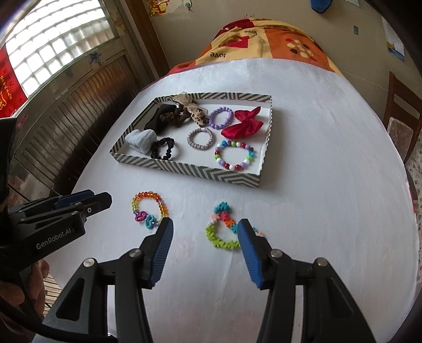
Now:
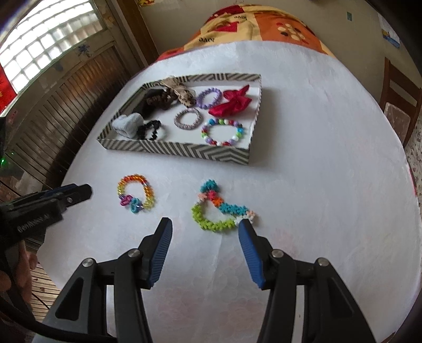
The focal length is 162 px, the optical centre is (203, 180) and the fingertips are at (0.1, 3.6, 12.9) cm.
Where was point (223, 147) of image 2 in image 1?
[236, 172]
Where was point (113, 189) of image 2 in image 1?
[128, 204]
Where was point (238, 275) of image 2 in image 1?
[245, 289]
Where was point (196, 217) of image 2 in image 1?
[209, 236]
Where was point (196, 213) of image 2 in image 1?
[210, 233]
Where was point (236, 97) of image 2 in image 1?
[247, 119]
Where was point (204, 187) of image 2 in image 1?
[217, 209]
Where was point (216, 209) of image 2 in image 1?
[228, 229]
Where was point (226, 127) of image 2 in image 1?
[237, 150]
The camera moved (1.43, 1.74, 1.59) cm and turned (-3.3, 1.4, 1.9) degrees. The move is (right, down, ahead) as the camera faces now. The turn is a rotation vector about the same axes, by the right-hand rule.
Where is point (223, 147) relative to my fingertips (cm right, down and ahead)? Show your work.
Same point in image 1: (236, 172)
Lens distortion: small
Corrected for the turn = (236, 172) rotated by (3.3, -1.4, -1.9) degrees = (232, 162)
Disparity in y = 162 - 147 = 15 px
Pixels from centre = 162 - 180 = -18 px
Depth = (focal length * move down - pixels from centre * move ahead) / disparity = (162 * 1.74 - (-18) * 1.59) / 15 = (281.88 - (-28.62)) / 15 = 310.5 / 15 = 20.7 cm
Right of the camera = (x - centre x) * depth / focal length = (223 - 203) * 20.7 / 162 = 2.6 cm
Down from the camera = (y - centre y) * depth / focal length = (147 - 180) * 20.7 / 162 = -4.2 cm
Offset = (right, down, depth) - fingertips = (2.6, -4.2, 20.7) - (0.1, 3.6, 12.9) = (2.5, -7.8, 7.8) cm
Between the fingers? no
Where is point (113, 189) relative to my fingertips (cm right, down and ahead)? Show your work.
Same point in image 1: (128, 204)
Lens distortion: too large to triangulate
Depth ~ 26.4 cm
Right of the camera ~ -16.5 cm
Down from the camera ~ 1.6 cm
Offset = (right, down, depth) - fingertips = (-16.5, 1.6, 26.4) - (0.1, 3.6, 12.9) = (-16.6, -2.0, 13.5) cm
Between the fingers? no
